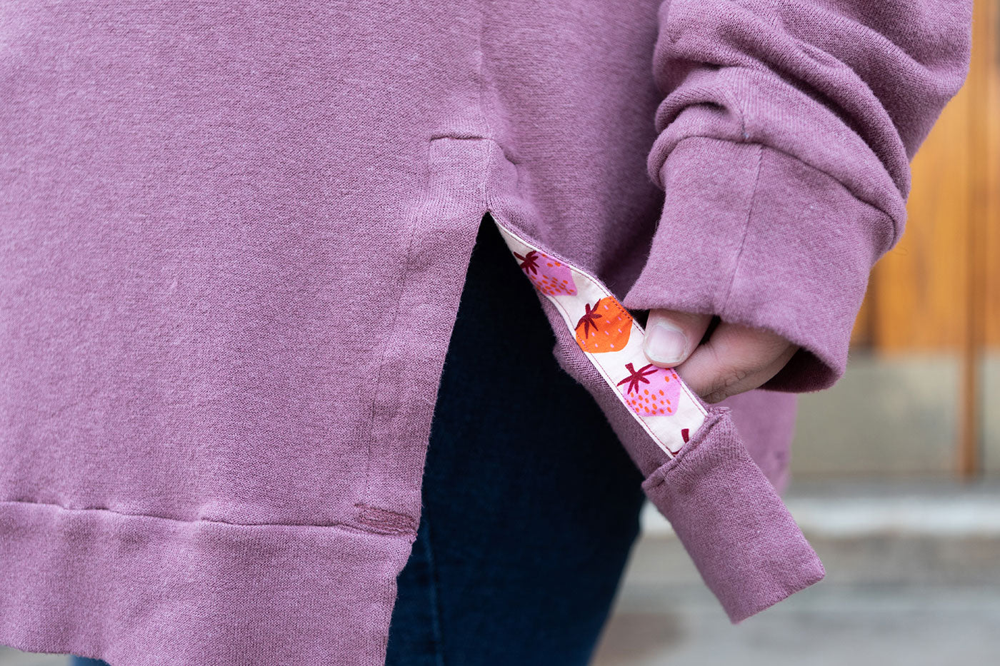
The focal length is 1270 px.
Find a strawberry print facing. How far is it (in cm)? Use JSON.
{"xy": [611, 344], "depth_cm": 50.1}
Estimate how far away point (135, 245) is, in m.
0.49
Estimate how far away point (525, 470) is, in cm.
55.2
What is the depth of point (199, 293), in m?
0.48
